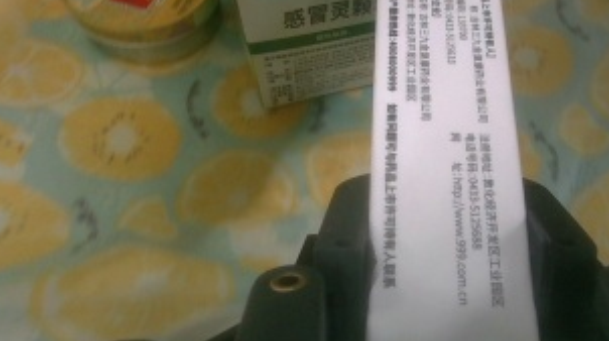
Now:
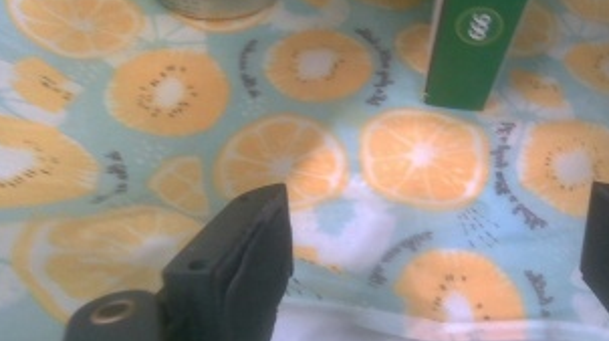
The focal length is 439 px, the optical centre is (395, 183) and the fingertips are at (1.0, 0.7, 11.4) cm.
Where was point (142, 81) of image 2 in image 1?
[93, 129]
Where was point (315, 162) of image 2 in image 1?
[268, 190]
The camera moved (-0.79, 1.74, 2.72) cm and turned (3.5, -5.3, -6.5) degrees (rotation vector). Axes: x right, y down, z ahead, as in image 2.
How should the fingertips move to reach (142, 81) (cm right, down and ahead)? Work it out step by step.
Same point in image 1: (93, 129)
Lens distortion: small
With the camera's turn undone = (93, 129) rotated by (-3.5, 5.3, 6.5) degrees = (157, 129)
Parallax in y = 129 − 81 = 48 px
Pixels from centre = 129 − 183 = -54 px
Depth = (focal length × move down − pixels from centre × move ahead) / parallax = (439 × 1.74 − (-54) × 2.72) / 48 = (763.86 − (-146.88)) / 48 = 910.74 / 48 = 19.0 cm
Right of the camera ≈ -11.1 cm
Down from the camera ≈ -4.5 cm
From the fingertips = (right, down, depth) − fingertips = (-11.1, -4.5, 19.0) − (1.0, 0.7, 11.4) = (-12.1, -5.2, 7.6) cm
Is that point where the fingertips would close? no
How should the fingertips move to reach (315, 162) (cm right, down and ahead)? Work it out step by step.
Same point in image 1: (268, 190)
Lens distortion: small
With the camera's turn undone = (268, 190) rotated by (-3.5, 5.3, 6.5) degrees = (309, 205)
Parallax in y = 205 − 162 = 43 px
Pixels from centre = 205 − 183 = 22 px
Depth = (focal length × move down − pixels from centre × move ahead) / parallax = (439 × 1.74 − 22 × 2.72) / 43 = (763.86 − 59.84) / 43 = 704.02 / 43 = 16.4 cm
Right of the camera = (x − centre x) × depth / focal length = (315 − 395) × 16.4 / 439 = -3.0 cm
Down from the camera = (y − centre y) × depth / focal length = (162 − 183) × 16.4 / 439 = -0.8 cm
From the fingertips = (right, down, depth) − fingertips = (-3.0, -0.8, 16.4) − (1.0, 0.7, 11.4) = (-4.0, -1.5, 5.0) cm
Is that point where the fingertips would close? no
